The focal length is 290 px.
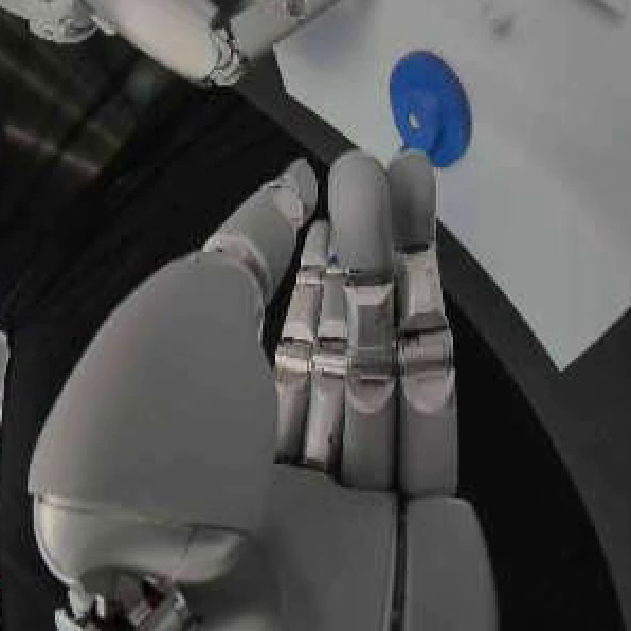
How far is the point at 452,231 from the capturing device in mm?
227

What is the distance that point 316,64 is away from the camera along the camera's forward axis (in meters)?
0.245

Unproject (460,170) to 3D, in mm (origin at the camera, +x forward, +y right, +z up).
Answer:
(177, 102, 75)

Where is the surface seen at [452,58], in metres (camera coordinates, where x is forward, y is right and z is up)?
(0.128, 0.083, 0.110)

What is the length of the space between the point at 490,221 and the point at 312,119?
0.244 m

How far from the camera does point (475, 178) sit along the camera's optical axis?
170mm

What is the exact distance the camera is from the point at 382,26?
152 mm

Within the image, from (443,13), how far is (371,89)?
9.9 centimetres

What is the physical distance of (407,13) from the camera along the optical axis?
13.0cm

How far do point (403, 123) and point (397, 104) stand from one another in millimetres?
11

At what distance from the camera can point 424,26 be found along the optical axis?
12.7 cm

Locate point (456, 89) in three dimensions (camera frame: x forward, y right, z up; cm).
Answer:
(13.5, 8.5, 9.7)

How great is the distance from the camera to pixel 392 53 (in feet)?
0.532

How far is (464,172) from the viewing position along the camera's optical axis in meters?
0.175

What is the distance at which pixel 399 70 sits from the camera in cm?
15.3
